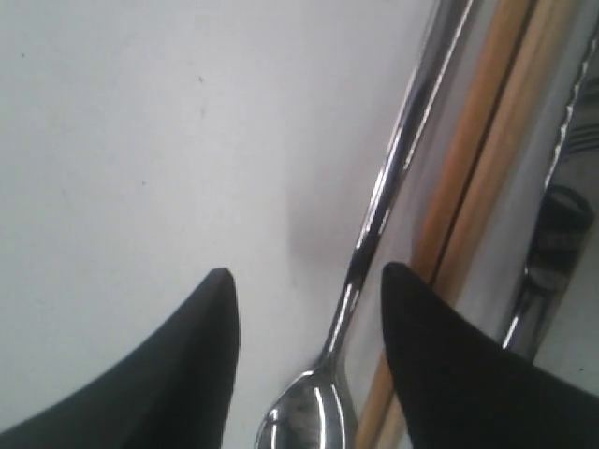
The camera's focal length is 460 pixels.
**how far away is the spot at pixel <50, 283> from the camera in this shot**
174 millimeters

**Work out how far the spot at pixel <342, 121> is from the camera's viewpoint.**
132 millimeters

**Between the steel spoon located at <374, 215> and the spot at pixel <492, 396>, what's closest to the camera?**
the spot at pixel <492, 396>

